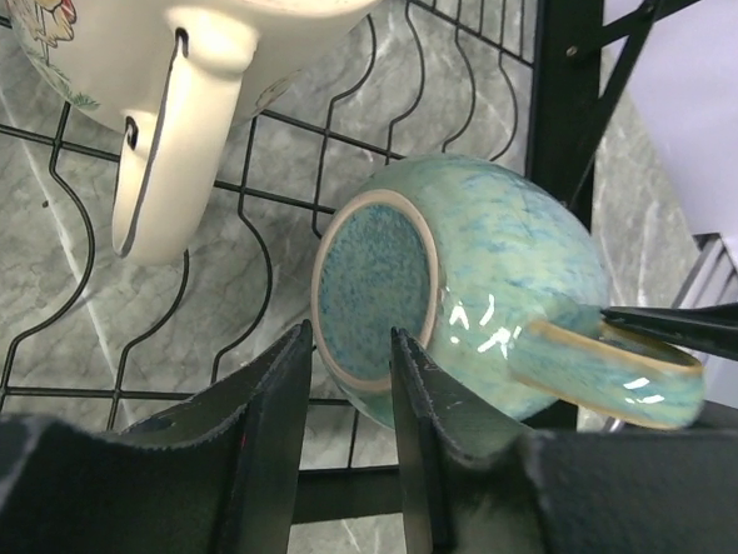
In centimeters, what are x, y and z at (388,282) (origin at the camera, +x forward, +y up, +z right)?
(16.3, -0.2, 0.6)

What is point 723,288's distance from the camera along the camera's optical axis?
19.09 inches

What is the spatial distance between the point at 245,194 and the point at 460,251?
0.426 feet

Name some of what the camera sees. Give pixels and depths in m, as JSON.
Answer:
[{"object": "cream cup", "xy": [222, 14], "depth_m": 0.103}]

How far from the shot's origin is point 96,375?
20.1cm

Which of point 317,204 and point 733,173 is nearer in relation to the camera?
point 317,204

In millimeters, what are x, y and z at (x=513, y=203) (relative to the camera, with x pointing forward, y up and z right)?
(156, 23, 46)

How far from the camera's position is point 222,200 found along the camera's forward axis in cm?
23.0

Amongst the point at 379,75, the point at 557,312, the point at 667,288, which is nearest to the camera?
the point at 557,312

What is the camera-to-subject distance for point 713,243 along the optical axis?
48.0 cm

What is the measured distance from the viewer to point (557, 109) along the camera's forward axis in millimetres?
296

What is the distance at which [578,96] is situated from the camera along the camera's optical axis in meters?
0.284

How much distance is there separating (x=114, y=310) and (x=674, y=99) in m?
0.467

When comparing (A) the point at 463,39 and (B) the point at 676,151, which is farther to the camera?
(B) the point at 676,151

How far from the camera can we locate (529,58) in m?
0.314

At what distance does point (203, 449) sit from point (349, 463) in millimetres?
210

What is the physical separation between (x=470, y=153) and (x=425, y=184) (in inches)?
5.91

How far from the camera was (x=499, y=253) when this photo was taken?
14.5 centimetres
